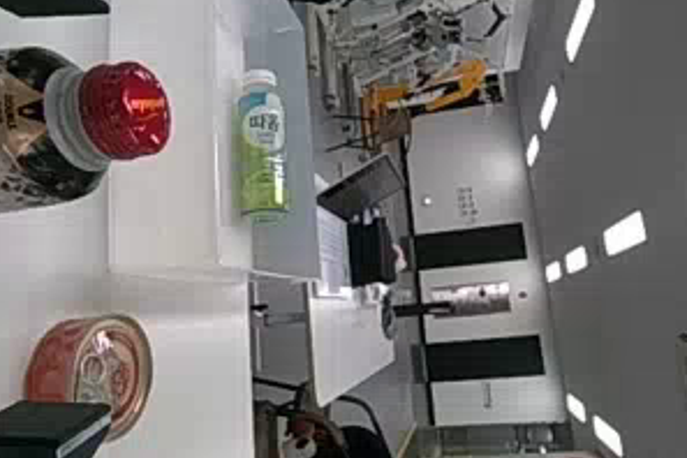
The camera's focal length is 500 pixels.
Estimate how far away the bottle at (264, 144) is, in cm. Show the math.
True size ~ 5.4 cm
Opposite edges: (238, 146), (284, 144)
Size in pixels = sqrt((284 - 238)**2 + (146 - 144)**2) = 46 px
Depth = focal length * true size / size in pixels = 500 * 5.4 / 46 = 58.7 cm
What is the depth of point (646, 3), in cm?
380.7
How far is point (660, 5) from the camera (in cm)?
360.0
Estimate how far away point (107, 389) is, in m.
0.311
